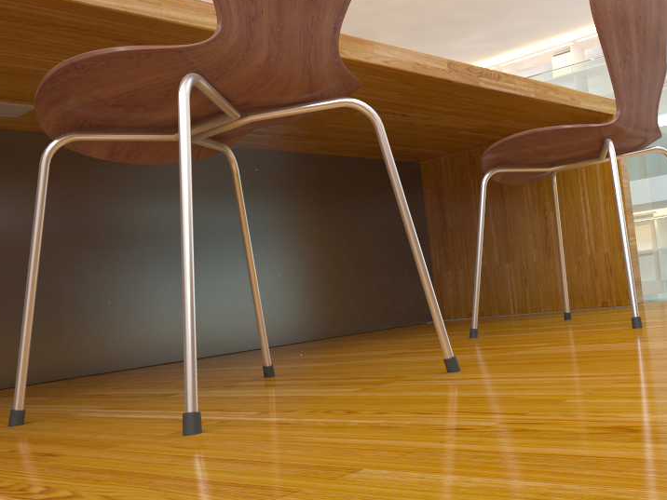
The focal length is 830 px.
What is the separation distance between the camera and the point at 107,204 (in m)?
1.99

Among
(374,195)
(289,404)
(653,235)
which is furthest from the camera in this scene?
(374,195)

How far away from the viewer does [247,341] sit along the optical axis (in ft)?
7.36

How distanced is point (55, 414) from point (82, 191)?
956 mm

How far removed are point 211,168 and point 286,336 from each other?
51cm

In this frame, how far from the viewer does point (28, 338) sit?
1023 millimetres

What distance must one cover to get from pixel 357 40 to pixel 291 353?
2.37 ft

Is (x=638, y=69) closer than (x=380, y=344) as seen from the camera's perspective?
Yes

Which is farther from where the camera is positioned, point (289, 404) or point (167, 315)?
point (167, 315)

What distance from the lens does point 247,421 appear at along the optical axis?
2.65 feet

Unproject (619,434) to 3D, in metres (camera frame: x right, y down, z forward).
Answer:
(0.19, 0.12, 0.53)

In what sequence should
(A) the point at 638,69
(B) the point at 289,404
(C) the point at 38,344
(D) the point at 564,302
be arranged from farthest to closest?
(D) the point at 564,302, (C) the point at 38,344, (A) the point at 638,69, (B) the point at 289,404

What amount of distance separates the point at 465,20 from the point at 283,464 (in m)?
8.26

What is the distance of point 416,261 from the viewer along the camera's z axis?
1056 mm

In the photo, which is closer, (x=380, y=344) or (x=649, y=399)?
(x=649, y=399)

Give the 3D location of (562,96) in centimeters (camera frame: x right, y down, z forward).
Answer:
(60, -40, 216)

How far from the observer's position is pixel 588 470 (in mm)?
440

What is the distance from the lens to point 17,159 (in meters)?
1.85

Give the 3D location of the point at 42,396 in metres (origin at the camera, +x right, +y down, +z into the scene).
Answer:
(-0.50, 0.25, 1.45)

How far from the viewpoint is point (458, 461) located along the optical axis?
0.50 m

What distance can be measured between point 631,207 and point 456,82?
863mm

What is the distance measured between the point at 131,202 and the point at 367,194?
0.87 m

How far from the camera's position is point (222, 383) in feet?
4.24
